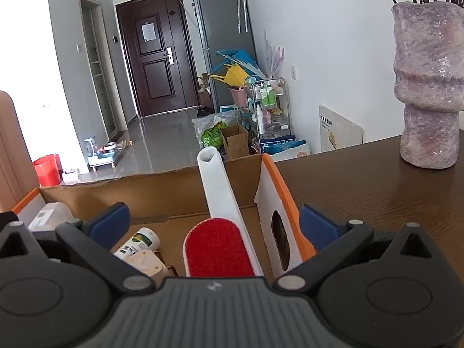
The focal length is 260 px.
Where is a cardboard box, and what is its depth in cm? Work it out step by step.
Position in the image: (235, 135)
Edge pixels: (223, 144), (248, 138)
Size in pixels = sqrt((248 - 223)^2 + (144 - 138)^2) = 26 px
Actual size ≈ 20.2 cm
Distance from the camera = focal length * actual size / size in pixels = 260 * 20.2 / 26 = 202.0 cm
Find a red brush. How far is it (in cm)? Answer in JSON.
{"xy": [213, 247], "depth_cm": 18.8}
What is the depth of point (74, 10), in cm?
251.8
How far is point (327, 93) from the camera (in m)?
1.16
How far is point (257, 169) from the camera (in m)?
0.30
